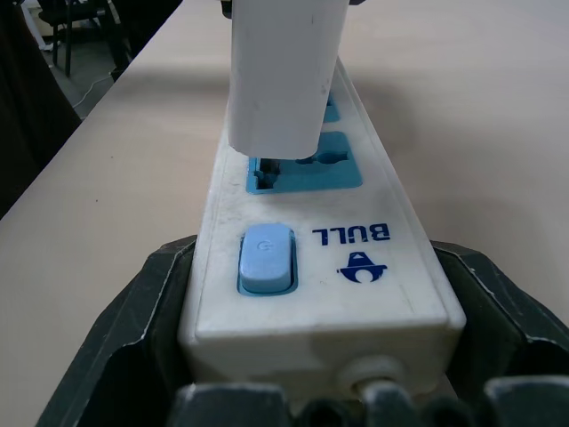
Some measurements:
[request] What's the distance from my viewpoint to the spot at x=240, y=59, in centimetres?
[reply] ~7.0 cm.
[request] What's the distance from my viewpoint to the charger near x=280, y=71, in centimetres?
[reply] ~7.0 cm.
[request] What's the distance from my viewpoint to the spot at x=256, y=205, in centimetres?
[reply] ~8.6 cm.
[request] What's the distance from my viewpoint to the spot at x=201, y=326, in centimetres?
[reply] ~6.2 cm.
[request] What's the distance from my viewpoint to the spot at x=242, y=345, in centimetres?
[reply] ~6.2 cm.
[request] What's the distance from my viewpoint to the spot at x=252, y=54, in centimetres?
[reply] ~6.9 cm.
